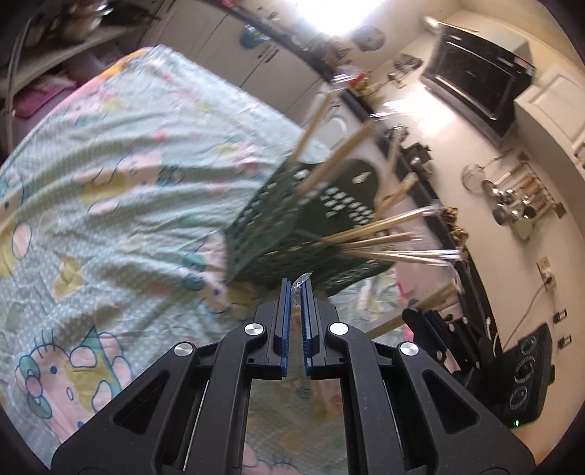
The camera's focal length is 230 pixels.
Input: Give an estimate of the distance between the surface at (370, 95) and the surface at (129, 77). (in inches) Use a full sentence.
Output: The surface at (370, 95) and the surface at (129, 77) sit about 77.8 inches from each other.
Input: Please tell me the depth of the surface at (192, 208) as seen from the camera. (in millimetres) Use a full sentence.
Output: Seen from the camera, the surface at (192, 208) lies at a depth of 236 millimetres.
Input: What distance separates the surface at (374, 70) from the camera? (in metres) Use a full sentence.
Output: The surface at (374, 70) sits 1.709 metres from the camera.
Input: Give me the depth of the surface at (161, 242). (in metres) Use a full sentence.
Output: Along the camera's viewing axis, the surface at (161, 242) is 0.191 metres out.
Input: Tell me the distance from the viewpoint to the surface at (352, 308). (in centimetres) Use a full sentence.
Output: The range from the camera to the surface at (352, 308) is 34.4 centimetres.
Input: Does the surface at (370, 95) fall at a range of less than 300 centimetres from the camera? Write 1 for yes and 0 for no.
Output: 1
